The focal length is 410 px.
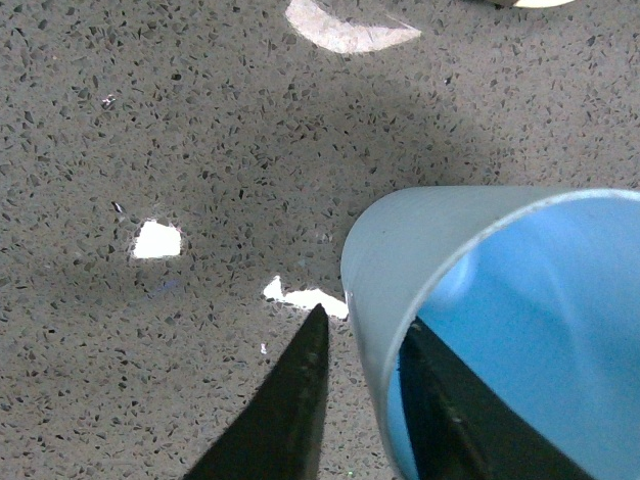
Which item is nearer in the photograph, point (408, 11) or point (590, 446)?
point (590, 446)

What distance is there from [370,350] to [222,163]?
0.273 feet

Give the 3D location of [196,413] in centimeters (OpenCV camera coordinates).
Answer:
(-4.6, 6.4, 15.0)

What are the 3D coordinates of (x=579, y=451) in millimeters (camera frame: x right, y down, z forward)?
(62, 51, 97)

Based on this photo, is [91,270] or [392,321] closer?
[392,321]

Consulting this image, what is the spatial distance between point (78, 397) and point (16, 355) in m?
0.024

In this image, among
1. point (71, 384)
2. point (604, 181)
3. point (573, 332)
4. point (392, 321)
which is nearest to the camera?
point (392, 321)

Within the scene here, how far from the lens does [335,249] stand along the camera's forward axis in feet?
0.496

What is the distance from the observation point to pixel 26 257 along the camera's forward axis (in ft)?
0.417

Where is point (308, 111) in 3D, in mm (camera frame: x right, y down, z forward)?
(-4, -44, 140)

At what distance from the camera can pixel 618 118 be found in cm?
17.2

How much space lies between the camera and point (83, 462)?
5.66 inches

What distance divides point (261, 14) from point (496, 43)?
8.8 centimetres

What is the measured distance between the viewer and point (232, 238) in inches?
5.57

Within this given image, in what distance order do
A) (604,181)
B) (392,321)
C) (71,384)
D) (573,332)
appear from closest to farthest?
1. (392,321)
2. (573,332)
3. (71,384)
4. (604,181)

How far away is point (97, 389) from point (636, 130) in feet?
0.784

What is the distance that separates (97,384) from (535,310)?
0.149 m

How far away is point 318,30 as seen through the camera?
136mm

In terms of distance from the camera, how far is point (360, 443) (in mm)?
171

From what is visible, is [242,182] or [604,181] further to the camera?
[604,181]

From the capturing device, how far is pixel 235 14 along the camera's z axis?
0.129 metres

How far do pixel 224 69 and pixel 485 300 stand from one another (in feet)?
0.399

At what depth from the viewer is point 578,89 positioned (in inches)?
6.49
